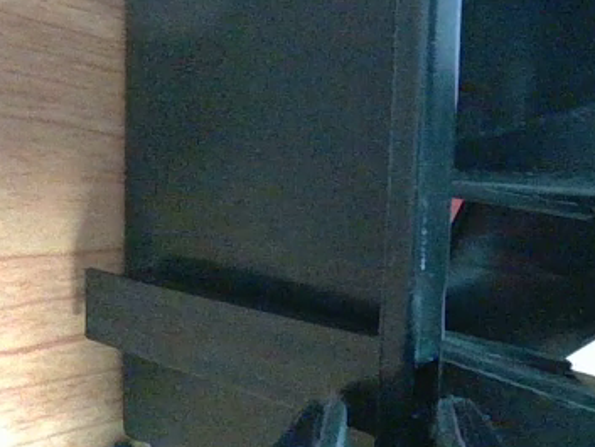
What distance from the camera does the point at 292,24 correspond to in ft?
0.343

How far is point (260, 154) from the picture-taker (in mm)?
112

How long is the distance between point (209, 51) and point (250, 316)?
48mm

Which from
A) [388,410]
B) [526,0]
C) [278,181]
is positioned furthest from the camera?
[526,0]

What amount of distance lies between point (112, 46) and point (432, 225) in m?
0.084

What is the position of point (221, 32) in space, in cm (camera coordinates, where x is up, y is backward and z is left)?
(3.3, -11.7, 1.3)

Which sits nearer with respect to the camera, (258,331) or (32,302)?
(258,331)

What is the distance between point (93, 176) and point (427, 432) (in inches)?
3.35

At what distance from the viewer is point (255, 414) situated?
4.61 inches

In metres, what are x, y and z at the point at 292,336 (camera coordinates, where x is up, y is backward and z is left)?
(-0.017, -0.101, 0.001)

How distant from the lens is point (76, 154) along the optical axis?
13.6 centimetres

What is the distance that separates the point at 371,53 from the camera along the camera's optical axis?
0.094m

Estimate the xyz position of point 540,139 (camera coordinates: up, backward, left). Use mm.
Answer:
(16, -119, -45)

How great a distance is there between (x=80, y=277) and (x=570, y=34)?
5.53 inches

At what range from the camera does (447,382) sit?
12.4 centimetres

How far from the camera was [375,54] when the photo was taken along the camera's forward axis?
9.4 centimetres

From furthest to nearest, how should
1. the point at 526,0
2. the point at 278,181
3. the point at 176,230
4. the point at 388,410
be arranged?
the point at 526,0, the point at 176,230, the point at 278,181, the point at 388,410

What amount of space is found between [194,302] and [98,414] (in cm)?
4.7

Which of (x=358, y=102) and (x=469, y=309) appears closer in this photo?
(x=358, y=102)

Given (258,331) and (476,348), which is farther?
(476,348)

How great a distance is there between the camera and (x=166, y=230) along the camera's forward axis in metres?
0.132

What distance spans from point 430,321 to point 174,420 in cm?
6.7

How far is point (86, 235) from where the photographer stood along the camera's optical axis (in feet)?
0.456
